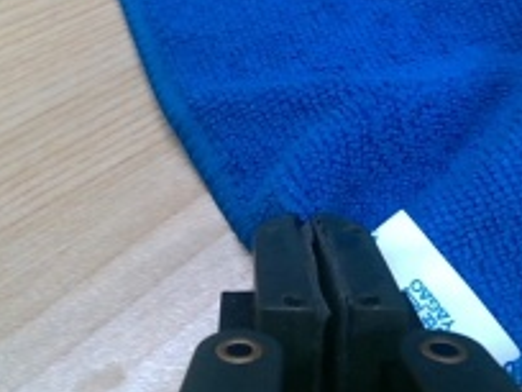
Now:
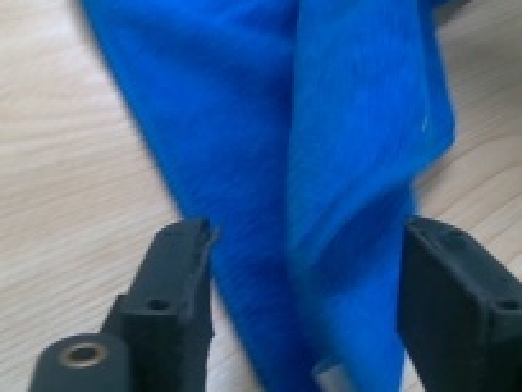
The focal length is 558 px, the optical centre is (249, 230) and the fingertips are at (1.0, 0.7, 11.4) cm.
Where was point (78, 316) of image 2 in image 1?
[122, 139]
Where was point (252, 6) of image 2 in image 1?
out of view
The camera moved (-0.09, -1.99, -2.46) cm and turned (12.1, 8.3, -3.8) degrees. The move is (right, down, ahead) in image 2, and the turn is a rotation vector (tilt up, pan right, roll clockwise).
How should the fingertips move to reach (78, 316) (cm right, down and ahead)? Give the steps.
Same point in image 1: (122, 139)
Lens distortion: small
Without the rotation = (122, 139) rotated by (-12.1, -8.3, 3.8) degrees = (38, 245)
Shift in y = 245 − 316 = -71 px
Pixels from centre = 245 − 230 = 15 px
Depth = (focal length × move down − pixels from centre × move ahead) ÷ shift = (558 × (-1.99) − 15 × (-2.46)) ÷ (-71) = (-1110.42 − (-36.9)) ÷ (-71) = -1073.52 ÷ (-71) = 15.1 cm
Right of the camera = (x − centre x) × depth ÷ focal length = (78 − 249) × 15.1 ÷ 558 = -4.6 cm
Down from the camera = (y − centre y) × depth ÷ focal length = (316 − 230) × 15.1 ÷ 558 = 2.3 cm
Offset = (right, down, depth) − fingertips = (-4.6, 2.3, 15.1) − (1.0, 0.7, 11.4) = (-5.6, 1.6, 3.7) cm
Would the fingertips close on that exact spot? no
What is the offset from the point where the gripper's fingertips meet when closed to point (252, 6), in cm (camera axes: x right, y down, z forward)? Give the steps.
Same point in image 1: out of view, so can't triangulate
Depth ≈ 23.1 cm
Right of the camera = (x − centre x) × depth ÷ focal length = (252 − 249) × 23.1 ÷ 558 = 0.1 cm
Down from the camera = (y − centre y) × depth ÷ focal length = (6 − 230) × 23.1 ÷ 558 = -9.3 cm
Offset = (right, down, depth) − fingertips = (0.1, -9.3, 23.1) − (1.0, 0.7, 11.4) = (-0.9, -10.0, 11.7) cm
Would the fingertips close on that exact spot? no
